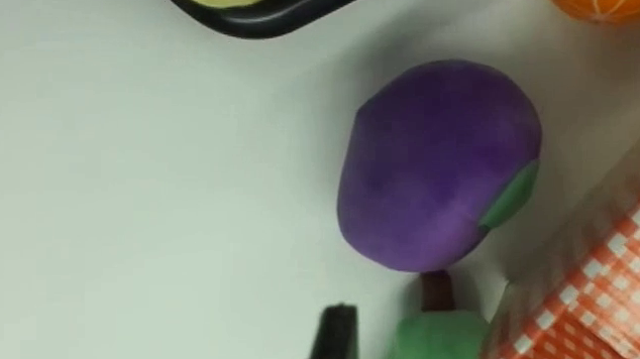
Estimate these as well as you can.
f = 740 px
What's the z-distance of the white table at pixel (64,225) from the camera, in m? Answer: 0.337m
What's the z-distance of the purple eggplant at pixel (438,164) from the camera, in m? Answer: 0.248m
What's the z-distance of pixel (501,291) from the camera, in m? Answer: 0.321m
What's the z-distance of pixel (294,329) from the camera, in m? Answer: 0.340m
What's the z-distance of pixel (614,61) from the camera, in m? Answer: 0.293m
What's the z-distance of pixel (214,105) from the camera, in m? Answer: 0.316m
